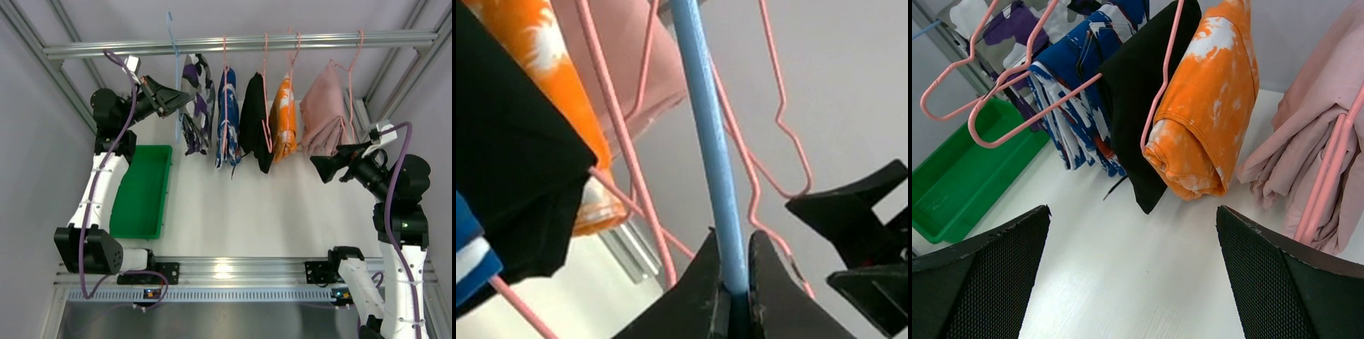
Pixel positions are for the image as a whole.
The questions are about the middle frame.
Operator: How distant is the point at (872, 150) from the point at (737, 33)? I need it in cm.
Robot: Around 24.3 centimetres
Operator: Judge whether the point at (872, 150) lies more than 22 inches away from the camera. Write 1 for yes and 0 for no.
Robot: 1
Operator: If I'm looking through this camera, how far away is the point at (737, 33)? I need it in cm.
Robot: Around 82.3 centimetres
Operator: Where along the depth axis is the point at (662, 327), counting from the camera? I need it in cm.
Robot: Around 8.9 centimetres
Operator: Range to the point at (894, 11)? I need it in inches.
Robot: Around 29.4 inches
